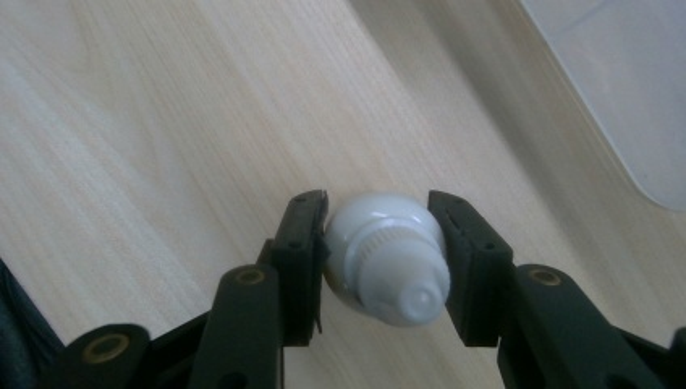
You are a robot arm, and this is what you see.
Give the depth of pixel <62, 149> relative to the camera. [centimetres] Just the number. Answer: 12.6
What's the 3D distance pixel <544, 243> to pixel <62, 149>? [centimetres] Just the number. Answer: 18.6
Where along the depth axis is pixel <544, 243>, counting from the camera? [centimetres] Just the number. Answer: 13.9
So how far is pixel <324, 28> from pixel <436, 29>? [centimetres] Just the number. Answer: 4.3
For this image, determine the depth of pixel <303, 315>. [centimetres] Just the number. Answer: 7.4
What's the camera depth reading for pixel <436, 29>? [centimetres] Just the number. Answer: 13.4
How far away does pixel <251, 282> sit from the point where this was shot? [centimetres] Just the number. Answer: 6.8
